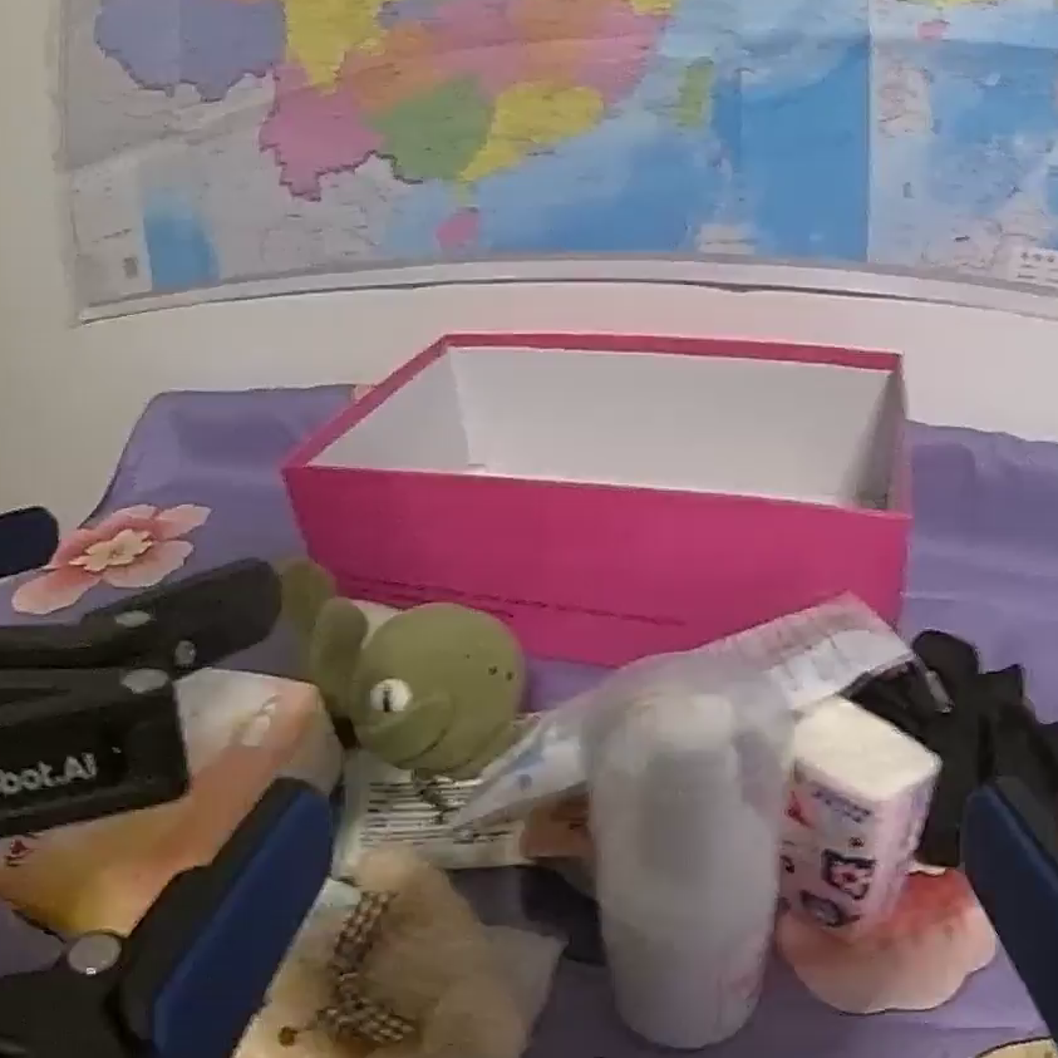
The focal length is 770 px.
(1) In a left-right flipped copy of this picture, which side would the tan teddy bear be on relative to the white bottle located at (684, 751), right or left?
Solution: right
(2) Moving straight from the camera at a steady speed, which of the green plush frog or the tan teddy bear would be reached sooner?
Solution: the tan teddy bear
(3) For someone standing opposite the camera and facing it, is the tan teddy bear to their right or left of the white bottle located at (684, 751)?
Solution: right
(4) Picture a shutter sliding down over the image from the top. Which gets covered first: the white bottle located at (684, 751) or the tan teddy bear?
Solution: the white bottle
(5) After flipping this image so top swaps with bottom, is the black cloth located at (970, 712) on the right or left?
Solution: right
